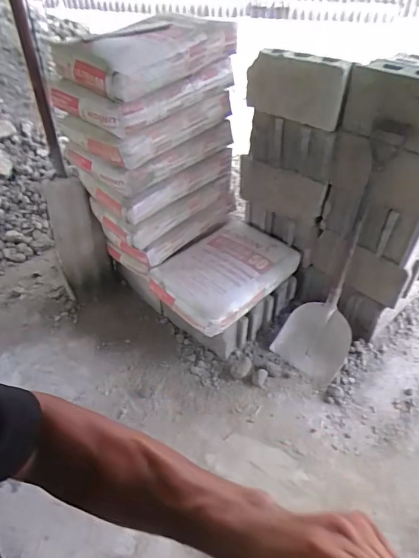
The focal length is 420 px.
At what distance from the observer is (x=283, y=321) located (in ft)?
5.985

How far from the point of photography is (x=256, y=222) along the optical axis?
1.926 m

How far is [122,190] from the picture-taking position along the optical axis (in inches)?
58.49

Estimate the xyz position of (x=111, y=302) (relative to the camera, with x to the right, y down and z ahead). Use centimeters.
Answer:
(-46.7, 11.0, 199.1)

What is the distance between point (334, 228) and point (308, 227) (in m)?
0.125

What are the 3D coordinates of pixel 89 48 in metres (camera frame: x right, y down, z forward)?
(-0.350, -0.674, 1.223)

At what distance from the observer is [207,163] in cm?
166.0

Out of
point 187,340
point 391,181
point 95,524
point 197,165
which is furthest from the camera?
point 187,340

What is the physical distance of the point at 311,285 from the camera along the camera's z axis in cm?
184.6

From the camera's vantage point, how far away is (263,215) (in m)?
1.873

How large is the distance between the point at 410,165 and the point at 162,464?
1312mm

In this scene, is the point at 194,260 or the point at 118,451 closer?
the point at 118,451

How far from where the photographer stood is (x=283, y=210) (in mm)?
1795

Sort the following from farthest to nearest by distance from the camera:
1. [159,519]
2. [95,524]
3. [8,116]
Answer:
1. [8,116]
2. [95,524]
3. [159,519]

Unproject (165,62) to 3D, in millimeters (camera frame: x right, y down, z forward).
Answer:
(-136, -670, 1293)

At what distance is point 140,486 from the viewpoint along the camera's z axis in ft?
1.097

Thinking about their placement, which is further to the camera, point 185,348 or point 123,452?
point 185,348

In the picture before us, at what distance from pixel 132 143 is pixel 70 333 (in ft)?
3.056

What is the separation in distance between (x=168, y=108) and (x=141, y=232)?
1.536ft

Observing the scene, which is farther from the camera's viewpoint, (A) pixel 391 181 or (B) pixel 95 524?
(A) pixel 391 181

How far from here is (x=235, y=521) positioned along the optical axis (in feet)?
0.972

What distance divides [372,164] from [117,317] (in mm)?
1225

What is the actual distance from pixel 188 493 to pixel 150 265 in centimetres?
139.7
